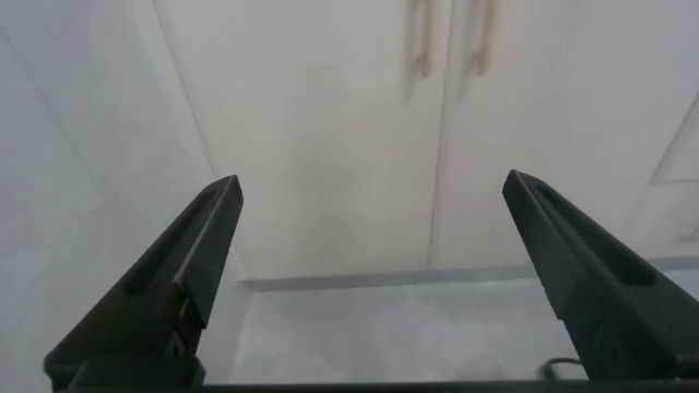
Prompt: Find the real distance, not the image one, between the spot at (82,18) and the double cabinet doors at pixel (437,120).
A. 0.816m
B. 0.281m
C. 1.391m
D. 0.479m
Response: D

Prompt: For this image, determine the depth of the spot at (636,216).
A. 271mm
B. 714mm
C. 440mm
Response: B

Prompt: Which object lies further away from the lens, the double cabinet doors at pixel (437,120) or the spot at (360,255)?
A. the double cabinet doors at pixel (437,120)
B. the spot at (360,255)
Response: B

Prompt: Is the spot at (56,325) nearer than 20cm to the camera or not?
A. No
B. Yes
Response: A

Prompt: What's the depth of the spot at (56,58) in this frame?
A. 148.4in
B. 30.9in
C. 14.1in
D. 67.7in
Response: C

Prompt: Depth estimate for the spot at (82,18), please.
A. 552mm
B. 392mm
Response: B

